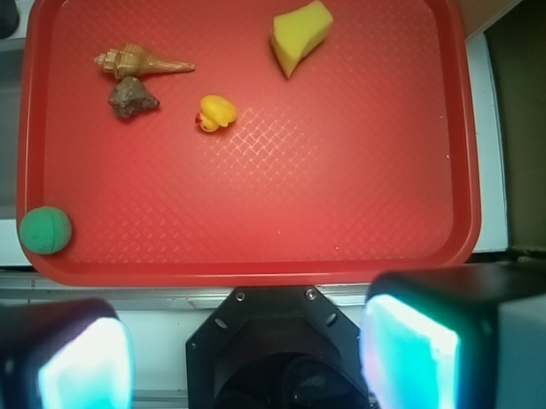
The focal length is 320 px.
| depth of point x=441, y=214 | 11.6 inches |
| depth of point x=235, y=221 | 10.9 inches |
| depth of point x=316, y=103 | 11.5 inches |
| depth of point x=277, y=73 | 11.4 inches |
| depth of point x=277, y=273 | 10.5 inches |
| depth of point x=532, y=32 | 10.5 inches |
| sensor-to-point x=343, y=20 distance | 11.8 inches |
